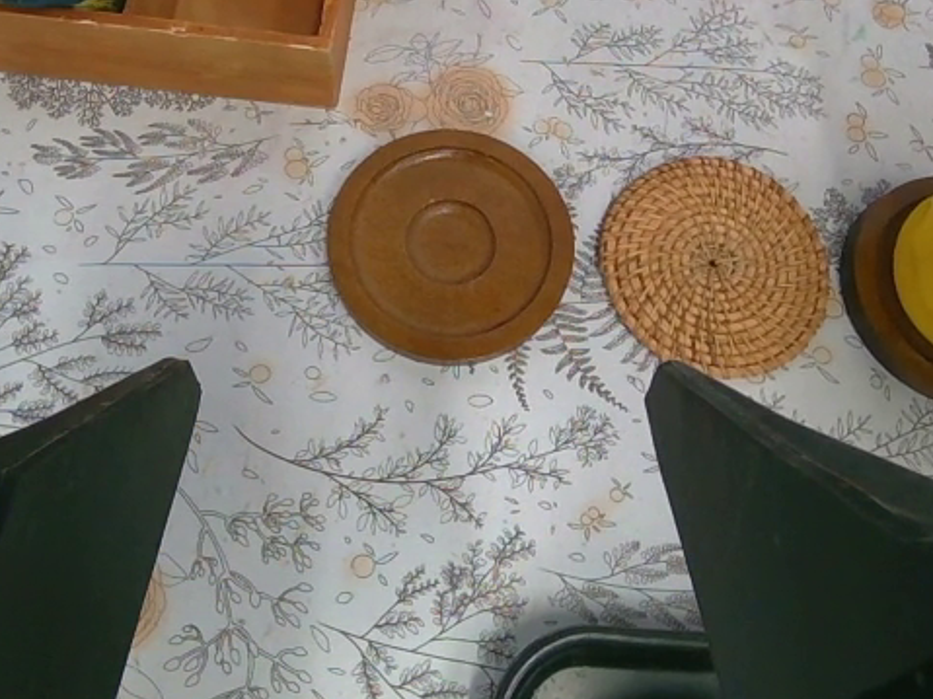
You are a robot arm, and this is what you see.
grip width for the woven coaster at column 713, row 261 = 10.4 centimeters
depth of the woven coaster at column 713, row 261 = 34.5 centimeters
